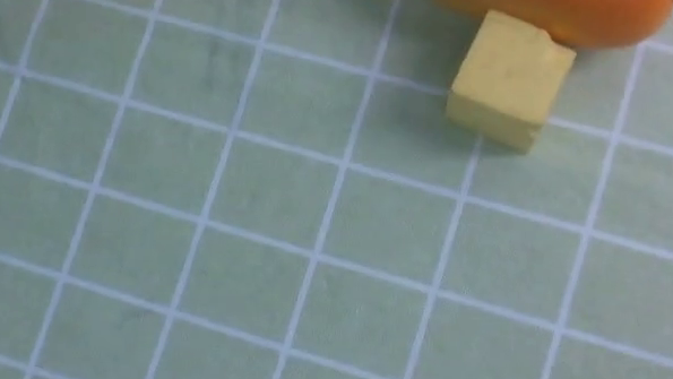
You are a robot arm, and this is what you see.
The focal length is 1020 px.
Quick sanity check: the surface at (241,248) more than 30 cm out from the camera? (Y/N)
Y

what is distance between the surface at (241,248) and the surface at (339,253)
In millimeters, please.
Somewhere around 39 mm.

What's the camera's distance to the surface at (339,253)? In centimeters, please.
About 40.8 cm.

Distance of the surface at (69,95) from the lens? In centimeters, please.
Estimated at 42.6 cm.

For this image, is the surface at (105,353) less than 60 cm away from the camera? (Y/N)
Y

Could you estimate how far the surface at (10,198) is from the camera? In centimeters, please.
That's 41.8 cm.

